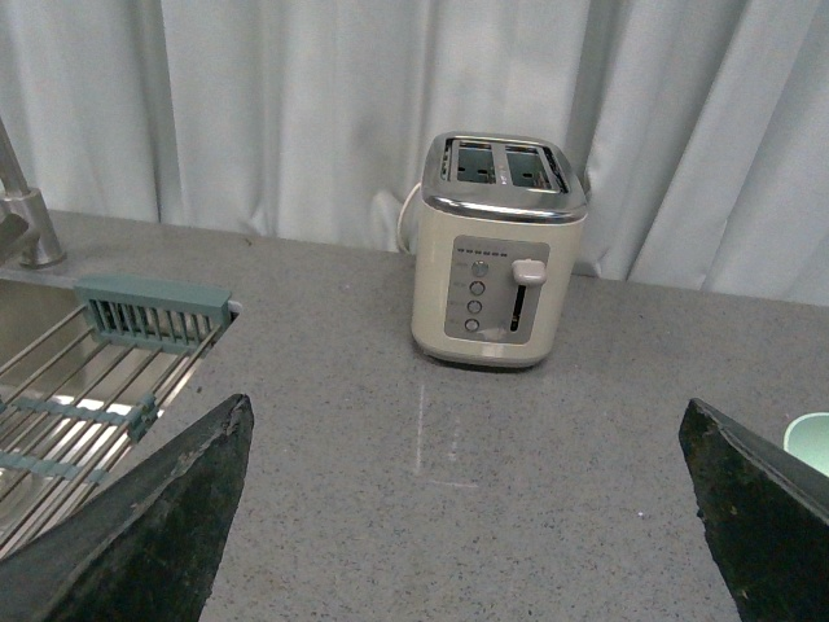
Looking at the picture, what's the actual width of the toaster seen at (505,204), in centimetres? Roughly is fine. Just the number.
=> 14
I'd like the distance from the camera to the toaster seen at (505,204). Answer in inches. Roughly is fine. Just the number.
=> 17
